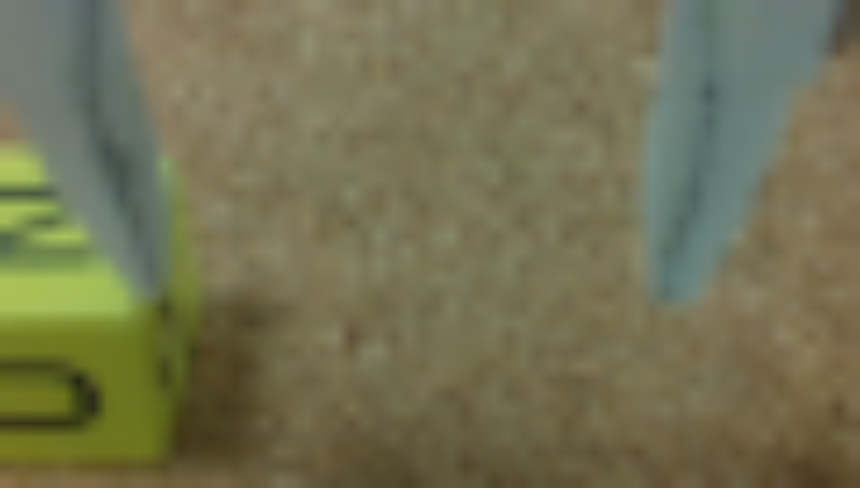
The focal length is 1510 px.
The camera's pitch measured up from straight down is 43°.
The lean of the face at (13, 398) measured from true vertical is 2°.
